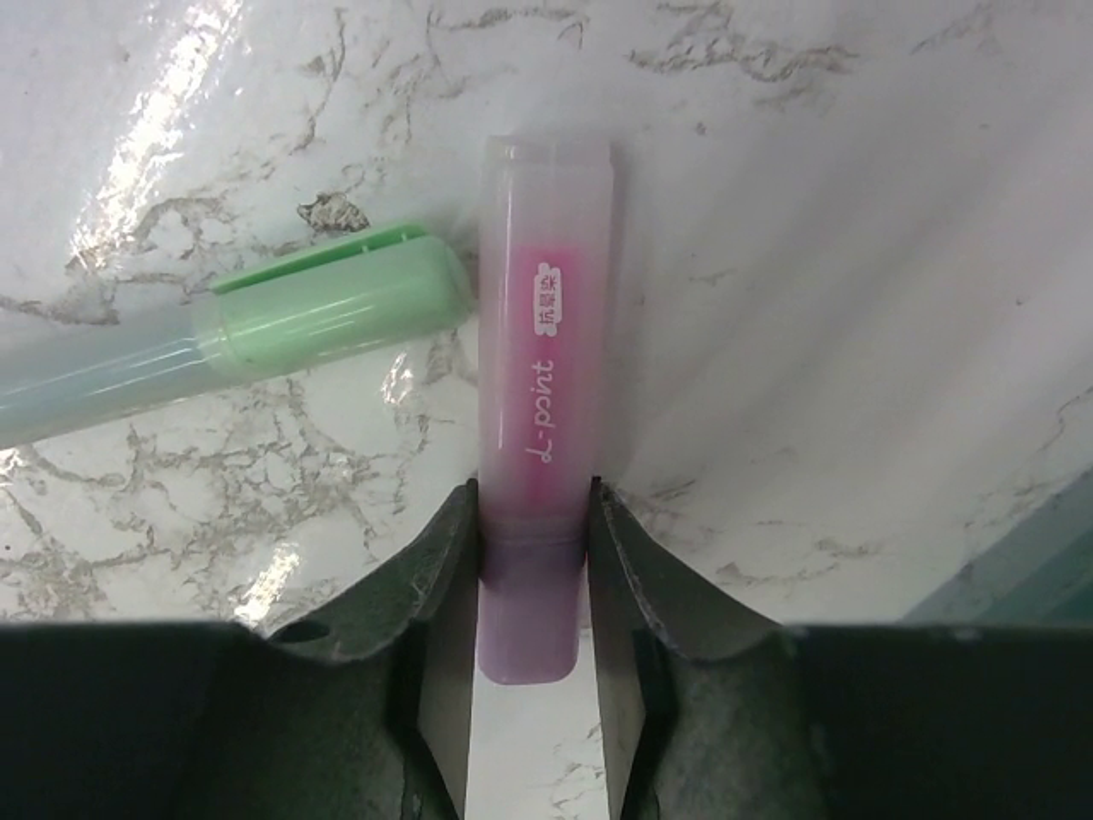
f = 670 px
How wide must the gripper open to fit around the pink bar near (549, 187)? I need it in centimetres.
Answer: It's about 2.2 cm across.
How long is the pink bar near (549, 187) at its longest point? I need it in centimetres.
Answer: About 11.3 cm.
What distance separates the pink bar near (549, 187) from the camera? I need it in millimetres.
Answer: Depth: 113 mm.
